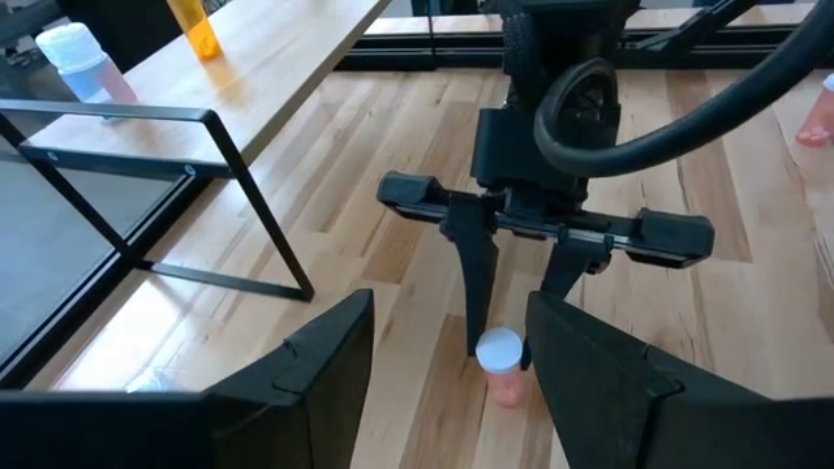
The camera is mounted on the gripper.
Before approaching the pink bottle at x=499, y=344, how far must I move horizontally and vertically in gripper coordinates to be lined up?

right 1.4 inches, down 3.3 inches

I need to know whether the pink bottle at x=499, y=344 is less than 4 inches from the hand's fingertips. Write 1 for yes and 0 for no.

0

